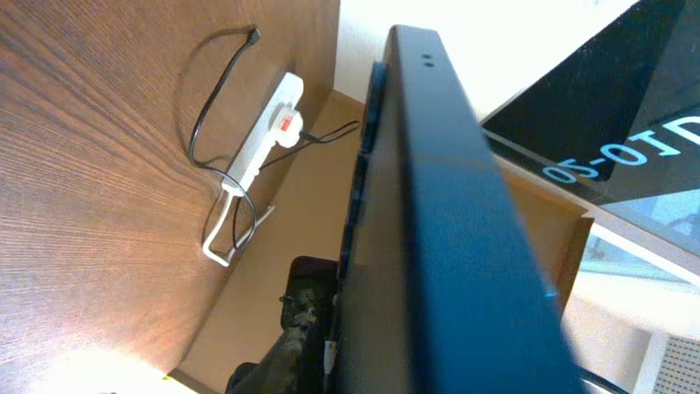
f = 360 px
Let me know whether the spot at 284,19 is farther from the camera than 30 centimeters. yes
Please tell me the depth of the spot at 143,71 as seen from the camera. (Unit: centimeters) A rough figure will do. 26
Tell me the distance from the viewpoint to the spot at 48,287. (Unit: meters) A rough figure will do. 0.27
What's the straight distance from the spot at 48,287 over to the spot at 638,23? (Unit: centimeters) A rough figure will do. 71
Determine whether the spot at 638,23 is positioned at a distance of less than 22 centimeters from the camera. no
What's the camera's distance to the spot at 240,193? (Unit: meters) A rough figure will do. 0.54
